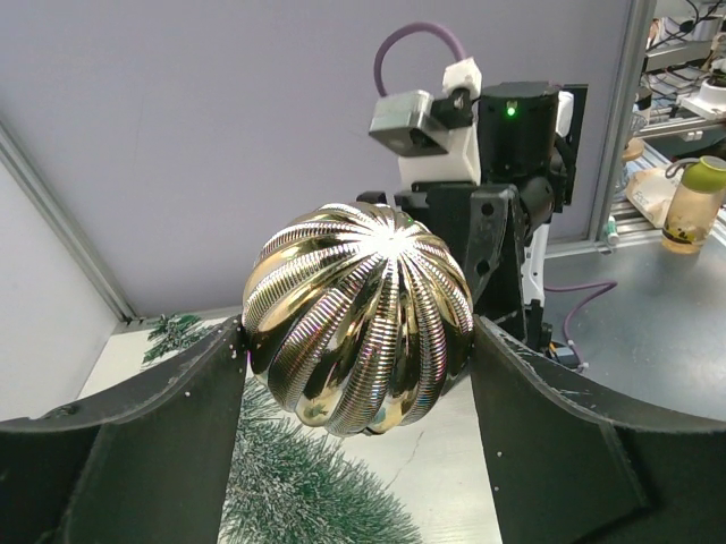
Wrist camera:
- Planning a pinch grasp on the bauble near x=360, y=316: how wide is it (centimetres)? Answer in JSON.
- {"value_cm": 7.3}
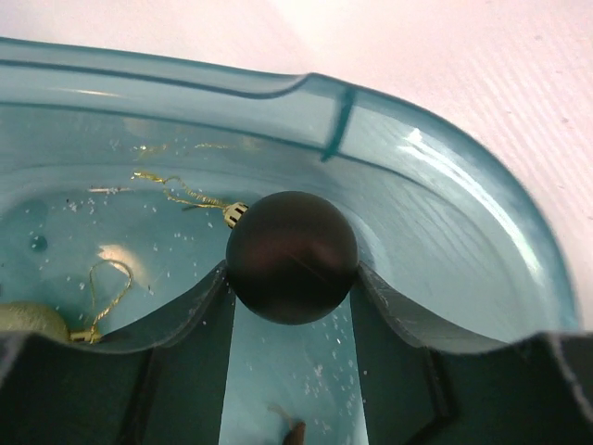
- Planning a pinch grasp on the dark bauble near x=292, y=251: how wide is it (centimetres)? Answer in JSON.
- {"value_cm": 4.6}
